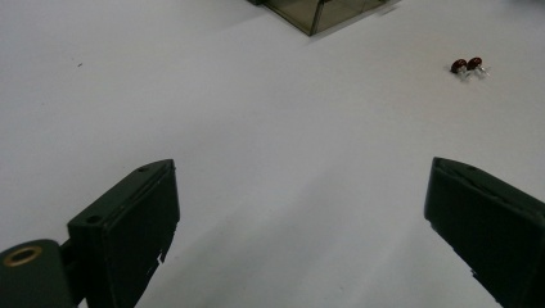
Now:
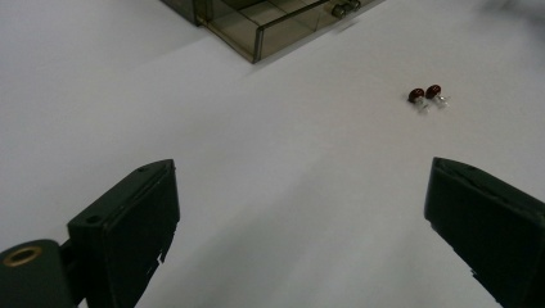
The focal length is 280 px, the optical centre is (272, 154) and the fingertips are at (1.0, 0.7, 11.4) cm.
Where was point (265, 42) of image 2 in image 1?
[321, 17]
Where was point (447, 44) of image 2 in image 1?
[484, 26]
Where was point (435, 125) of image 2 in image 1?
[477, 91]
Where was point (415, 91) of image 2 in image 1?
[457, 62]
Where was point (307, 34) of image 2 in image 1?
[354, 14]
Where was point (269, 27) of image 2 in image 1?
[327, 2]
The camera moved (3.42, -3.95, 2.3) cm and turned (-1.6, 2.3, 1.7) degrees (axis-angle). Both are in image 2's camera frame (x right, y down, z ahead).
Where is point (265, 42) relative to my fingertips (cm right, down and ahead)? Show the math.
In image 1: (321, 17)
Lens distortion: small
With the camera's turn undone = (321, 17) rotated by (1.6, -2.3, -1.7) degrees = (306, 7)
Disparity in x = 306 - 265 = 41 px
Pixels from centre = 306 - 272 = 34 px
Depth = (focal length * move right - pixels from centre * move ahead) / disparity = (280 * 3.42 - 34 * 2.3) / 41 = (957.6 - 78.2) / 41 = 879.4 / 41 = 21.4 cm
Right of the camera = (x - centre x) * depth / focal length = (265 - 272) * 21.4 / 280 = -0.5 cm
Down from the camera = (y - centre y) * depth / focal length = (42 - 154) * 21.4 / 280 = -8.6 cm
Offset = (right, down, depth) - fingertips = (-0.5, -8.6, 21.4) - (1.0, 0.7, 11.4) = (-1.5, -9.3, 10.0) cm
Between the fingers? no
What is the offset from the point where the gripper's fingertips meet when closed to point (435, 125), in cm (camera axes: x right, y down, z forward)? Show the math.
In image 1: (477, 91)
Lens distortion: small
With the camera's turn undone = (477, 91) rotated by (1.6, -2.3, -1.7) degrees = (460, 79)
Disparity in y = 79 - 125 = -46 px
Pixels from centre = 79 - 154 = -75 px
Depth = (focal length * move down - pixels from centre * move ahead) / disparity = (280 * (-3.95) - (-75) * 2.3) / (-46) = (-1106 - (-172.5)) / (-46) = -933.5 / (-46) = 20.3 cm
Right of the camera = (x - centre x) * depth / focal length = (435 - 272) * 20.3 / 280 = 11.8 cm
Down from the camera = (y - centre y) * depth / focal length = (125 - 154) * 20.3 / 280 = -2.1 cm
Offset = (right, down, depth) - fingertips = (11.8, -2.1, 20.3) - (1.0, 0.7, 11.4) = (10.8, -2.8, 8.9) cm
Between the fingers? no
